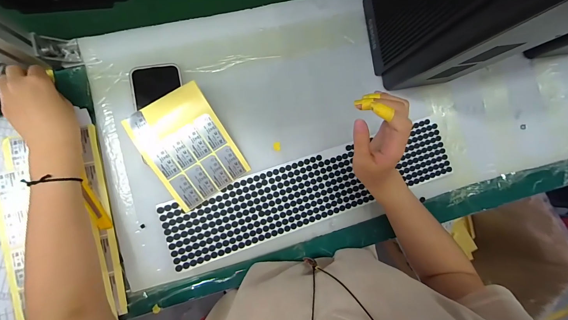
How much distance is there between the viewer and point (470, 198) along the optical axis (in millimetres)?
480

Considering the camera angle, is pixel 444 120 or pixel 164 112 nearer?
pixel 164 112

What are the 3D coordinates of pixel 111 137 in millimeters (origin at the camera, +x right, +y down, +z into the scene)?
(-263, -34, 406)

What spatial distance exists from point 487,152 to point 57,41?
735 millimetres

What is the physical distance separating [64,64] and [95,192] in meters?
0.20

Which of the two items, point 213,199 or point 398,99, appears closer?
point 398,99

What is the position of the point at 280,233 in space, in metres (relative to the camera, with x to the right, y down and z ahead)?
(-0.005, 0.118, 0.428)

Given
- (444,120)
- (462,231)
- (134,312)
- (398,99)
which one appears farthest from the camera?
(462,231)

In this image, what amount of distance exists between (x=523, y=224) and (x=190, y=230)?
1.09 meters

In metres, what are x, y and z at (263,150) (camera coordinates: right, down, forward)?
(-0.033, -0.015, 0.435)

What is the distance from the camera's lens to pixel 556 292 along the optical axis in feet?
2.77

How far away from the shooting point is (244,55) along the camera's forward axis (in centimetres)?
43.5

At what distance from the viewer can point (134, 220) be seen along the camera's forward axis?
403 mm

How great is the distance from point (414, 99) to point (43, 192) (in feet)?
1.84

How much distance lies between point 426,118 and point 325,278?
0.33m

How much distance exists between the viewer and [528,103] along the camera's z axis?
49.1 cm

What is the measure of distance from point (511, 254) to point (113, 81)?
4.406 feet

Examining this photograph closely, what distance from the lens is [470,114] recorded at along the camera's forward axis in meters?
0.49

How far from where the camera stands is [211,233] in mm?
415

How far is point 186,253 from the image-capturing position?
408mm

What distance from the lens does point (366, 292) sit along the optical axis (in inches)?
10.93

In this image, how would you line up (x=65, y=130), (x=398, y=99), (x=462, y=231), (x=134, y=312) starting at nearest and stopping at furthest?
(x=398, y=99), (x=65, y=130), (x=134, y=312), (x=462, y=231)
